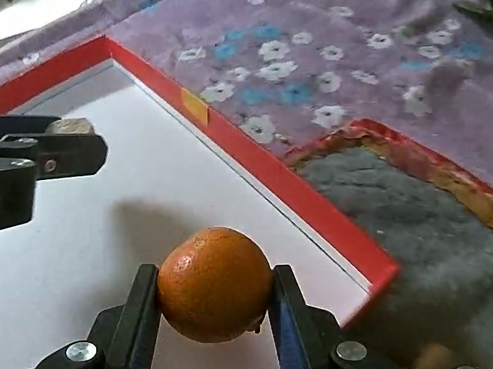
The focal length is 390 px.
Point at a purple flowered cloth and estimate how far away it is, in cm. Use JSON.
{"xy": [297, 40], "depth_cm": 28.8}
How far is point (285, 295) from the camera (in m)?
0.100
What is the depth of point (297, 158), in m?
0.203
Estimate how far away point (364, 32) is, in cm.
28.7
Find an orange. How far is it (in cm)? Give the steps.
Pixel: (216, 281)
Opposite edges: (163, 314), (265, 258)
Apparent span = √((265 - 163)² + (314 - 258)²) = 116 px
Physical span ≈ 3.3 cm
Distance from the camera = focal length · physical span / apparent span = 390 · 3.3 / 116 = 11.1 cm
